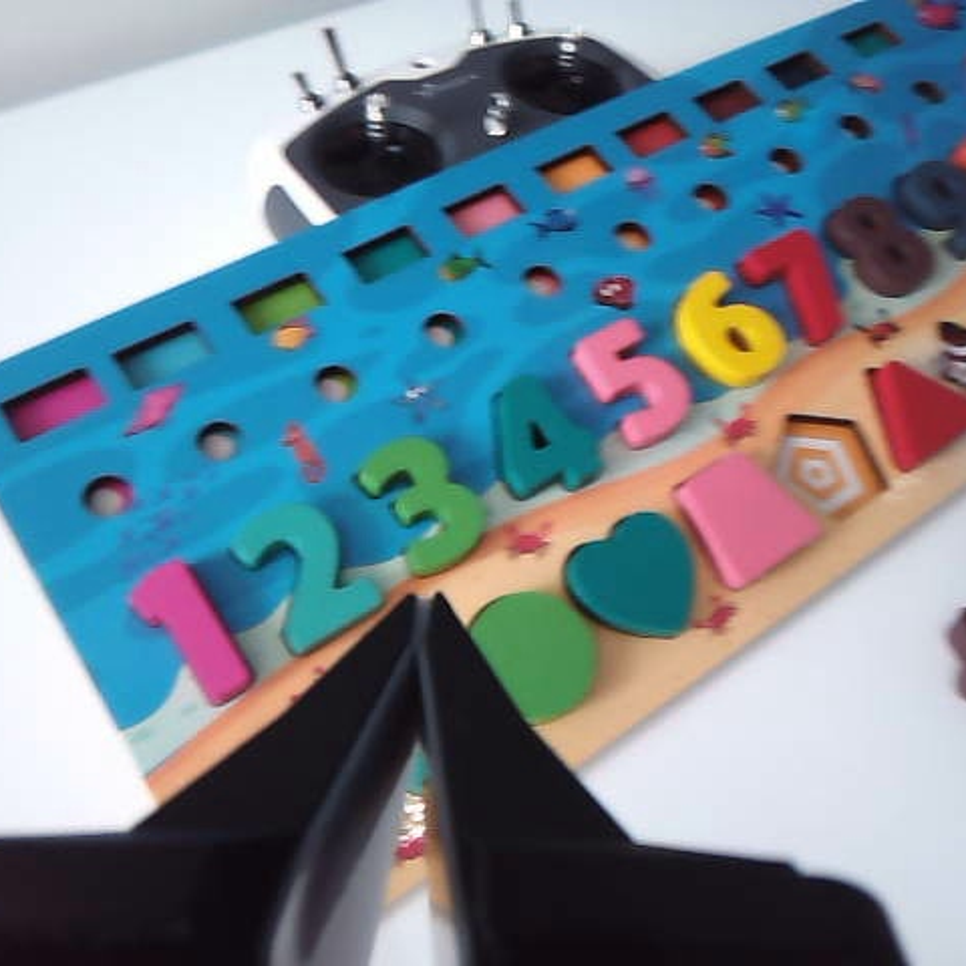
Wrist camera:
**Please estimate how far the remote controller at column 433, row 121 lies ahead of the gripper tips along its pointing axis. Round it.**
The forward distance from the fingertips along the gripper's pointing direction to the remote controller at column 433, row 121 is 26 cm.

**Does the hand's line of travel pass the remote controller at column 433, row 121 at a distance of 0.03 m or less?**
nope

